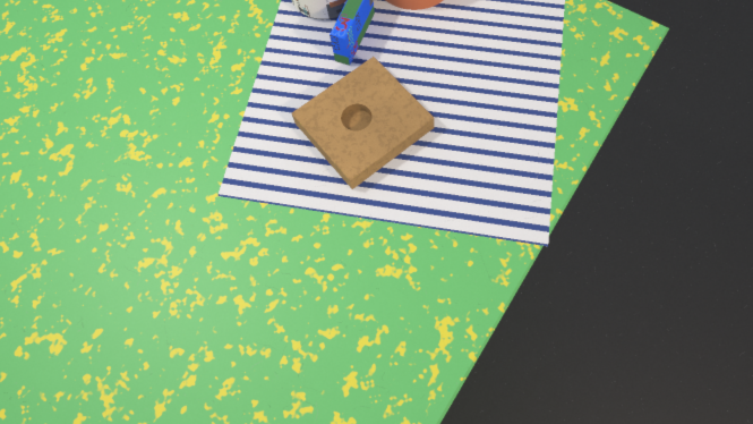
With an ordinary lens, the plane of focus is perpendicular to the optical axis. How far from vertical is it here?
Around 69°.
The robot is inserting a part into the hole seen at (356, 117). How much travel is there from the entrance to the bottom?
Around 10 mm.
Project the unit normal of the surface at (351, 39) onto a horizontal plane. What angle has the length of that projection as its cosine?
Around 1°.
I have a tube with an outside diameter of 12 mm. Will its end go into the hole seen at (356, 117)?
Yep.
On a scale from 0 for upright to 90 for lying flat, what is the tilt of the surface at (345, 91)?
Around 90°.
